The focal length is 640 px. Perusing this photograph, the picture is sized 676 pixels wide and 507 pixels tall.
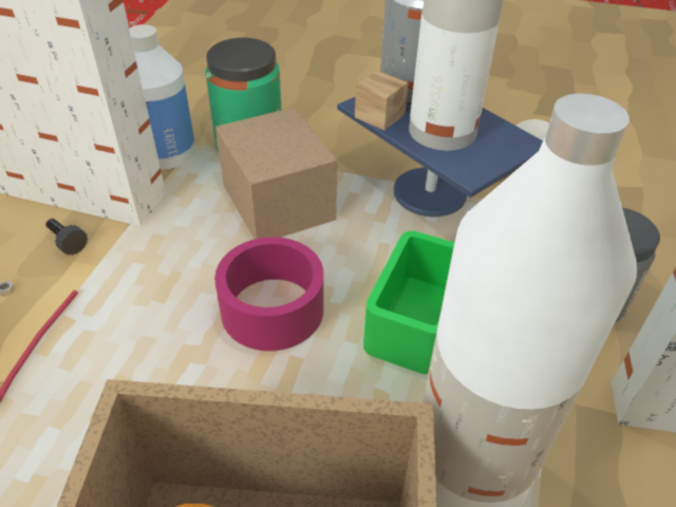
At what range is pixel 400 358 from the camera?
540 mm

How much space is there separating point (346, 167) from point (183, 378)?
12.92 inches

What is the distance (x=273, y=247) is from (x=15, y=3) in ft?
0.96

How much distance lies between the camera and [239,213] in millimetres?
685

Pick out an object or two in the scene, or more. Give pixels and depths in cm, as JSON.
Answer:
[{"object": "bottle", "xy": [164, 98], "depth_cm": 67.9}, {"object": "box", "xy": [278, 173], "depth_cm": 60.7}, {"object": "jar", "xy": [242, 80], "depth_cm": 67.1}]

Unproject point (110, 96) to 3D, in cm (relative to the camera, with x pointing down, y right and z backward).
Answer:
(-14.0, -20.2, -56.8)

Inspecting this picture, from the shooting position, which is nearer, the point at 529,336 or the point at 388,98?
the point at 529,336

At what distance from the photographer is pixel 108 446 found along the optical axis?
0.38m

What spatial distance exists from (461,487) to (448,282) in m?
0.16

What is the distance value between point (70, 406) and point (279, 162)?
0.28 meters

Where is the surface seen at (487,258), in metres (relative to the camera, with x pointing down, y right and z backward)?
(0.002, 0.070, -0.299)

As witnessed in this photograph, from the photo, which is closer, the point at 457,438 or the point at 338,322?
the point at 457,438

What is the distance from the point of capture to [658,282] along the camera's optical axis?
625 millimetres

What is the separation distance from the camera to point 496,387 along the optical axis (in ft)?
1.10

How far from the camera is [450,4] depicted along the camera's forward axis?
52.1 cm

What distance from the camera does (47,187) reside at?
0.67 m

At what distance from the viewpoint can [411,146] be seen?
0.62m
